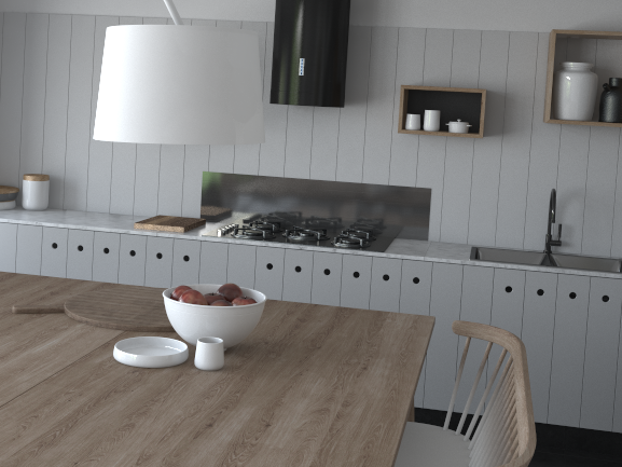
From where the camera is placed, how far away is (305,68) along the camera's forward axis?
5.01 metres

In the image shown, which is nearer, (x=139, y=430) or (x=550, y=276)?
(x=139, y=430)

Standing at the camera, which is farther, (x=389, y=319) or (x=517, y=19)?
(x=517, y=19)

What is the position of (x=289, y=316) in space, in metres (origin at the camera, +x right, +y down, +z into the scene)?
(-0.08, 0.29, 3.40)

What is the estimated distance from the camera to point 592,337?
4.76m

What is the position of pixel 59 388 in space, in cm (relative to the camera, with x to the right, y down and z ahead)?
(-64, 39, 245)

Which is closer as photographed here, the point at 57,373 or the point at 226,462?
the point at 226,462

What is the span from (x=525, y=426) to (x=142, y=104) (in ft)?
3.84

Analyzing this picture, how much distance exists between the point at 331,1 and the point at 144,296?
220cm

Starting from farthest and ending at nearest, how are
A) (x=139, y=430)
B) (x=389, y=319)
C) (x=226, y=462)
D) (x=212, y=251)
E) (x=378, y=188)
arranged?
1. (x=378, y=188)
2. (x=212, y=251)
3. (x=389, y=319)
4. (x=139, y=430)
5. (x=226, y=462)

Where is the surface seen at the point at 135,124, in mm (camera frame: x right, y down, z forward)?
(-428, -264, 2291)

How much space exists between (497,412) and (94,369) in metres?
1.15

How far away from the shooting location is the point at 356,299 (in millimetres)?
4960

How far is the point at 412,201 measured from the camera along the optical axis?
541 centimetres

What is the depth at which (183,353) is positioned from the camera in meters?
2.74

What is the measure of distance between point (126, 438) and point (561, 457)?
3.12 meters

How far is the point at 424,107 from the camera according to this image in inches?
210

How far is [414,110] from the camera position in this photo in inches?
210

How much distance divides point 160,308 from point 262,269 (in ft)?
5.76

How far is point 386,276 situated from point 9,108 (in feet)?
8.33

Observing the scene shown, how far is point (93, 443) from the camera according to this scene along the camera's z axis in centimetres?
211

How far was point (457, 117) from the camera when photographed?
17.4ft

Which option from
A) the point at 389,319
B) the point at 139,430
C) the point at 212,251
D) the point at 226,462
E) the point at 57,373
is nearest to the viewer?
the point at 226,462
